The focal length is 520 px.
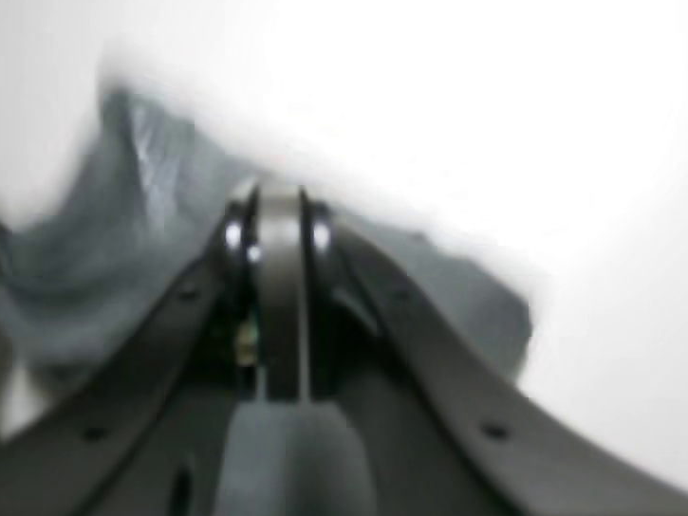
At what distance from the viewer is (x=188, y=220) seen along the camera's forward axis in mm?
252

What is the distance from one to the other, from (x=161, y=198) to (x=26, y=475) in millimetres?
223

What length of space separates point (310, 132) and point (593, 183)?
0.408 ft

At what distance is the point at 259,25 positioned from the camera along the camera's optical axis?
265 mm

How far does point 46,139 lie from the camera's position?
0.29 meters

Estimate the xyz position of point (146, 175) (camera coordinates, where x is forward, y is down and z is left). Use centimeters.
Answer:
(25.8, -4.3, 10.2)

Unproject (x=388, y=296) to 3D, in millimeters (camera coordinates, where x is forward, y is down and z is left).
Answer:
(84, 6, -7)

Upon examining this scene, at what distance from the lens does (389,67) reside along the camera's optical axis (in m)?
0.25

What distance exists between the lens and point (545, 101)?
22.9cm

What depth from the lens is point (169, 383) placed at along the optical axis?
0.210 feet

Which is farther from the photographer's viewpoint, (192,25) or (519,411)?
(192,25)

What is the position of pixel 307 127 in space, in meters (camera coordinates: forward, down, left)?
(0.253, -0.064, 0.019)

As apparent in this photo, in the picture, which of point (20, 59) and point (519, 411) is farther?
point (20, 59)

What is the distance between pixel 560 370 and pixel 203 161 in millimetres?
187

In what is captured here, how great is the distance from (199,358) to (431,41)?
211mm

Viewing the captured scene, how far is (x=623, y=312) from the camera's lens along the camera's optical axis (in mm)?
215

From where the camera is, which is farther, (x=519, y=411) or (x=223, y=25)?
(x=223, y=25)

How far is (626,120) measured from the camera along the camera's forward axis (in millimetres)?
221

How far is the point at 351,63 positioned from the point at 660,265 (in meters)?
0.16

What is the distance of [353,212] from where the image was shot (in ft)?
0.80

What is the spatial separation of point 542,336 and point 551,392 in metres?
0.02
